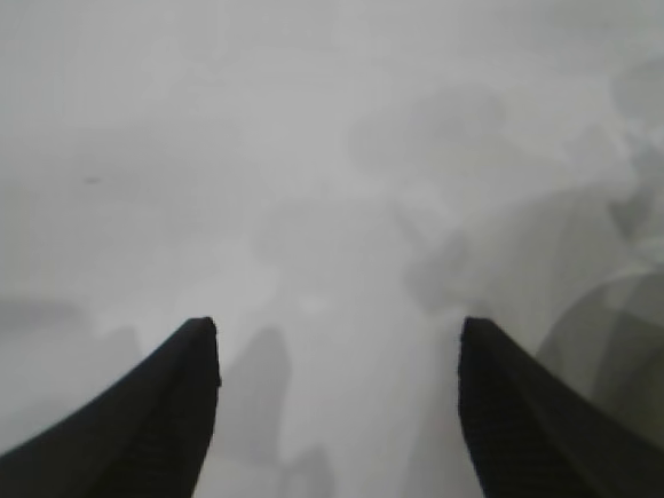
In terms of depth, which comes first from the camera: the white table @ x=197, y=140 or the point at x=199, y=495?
The point at x=199, y=495
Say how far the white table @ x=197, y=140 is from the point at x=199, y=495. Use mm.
About 141mm
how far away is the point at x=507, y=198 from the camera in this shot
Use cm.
About 31.0cm
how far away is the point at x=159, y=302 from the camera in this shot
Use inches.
About 9.1in
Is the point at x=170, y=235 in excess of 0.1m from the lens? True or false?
True
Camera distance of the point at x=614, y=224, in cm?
About 33.2cm
